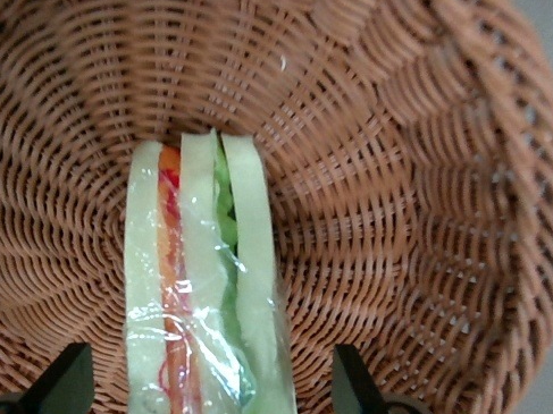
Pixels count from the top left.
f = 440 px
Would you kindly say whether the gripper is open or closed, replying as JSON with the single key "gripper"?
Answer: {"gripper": "open"}
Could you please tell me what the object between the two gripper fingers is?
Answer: A plastic-wrapped sandwich
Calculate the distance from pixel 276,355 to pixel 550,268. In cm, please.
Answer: 9.1 centimetres.
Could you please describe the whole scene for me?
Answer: The camera looks down into a round, brown wicker basket. Inside lies a sandwich in clear plastic wrap, with pale bread and layers of red-orange and green filling. Two dark gripper fingers are visible at the bottom of the view, one on each side of the sandwich.
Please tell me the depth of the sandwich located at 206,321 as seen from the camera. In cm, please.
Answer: 13.4 centimetres.
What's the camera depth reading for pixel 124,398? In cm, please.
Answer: 23.1 centimetres.
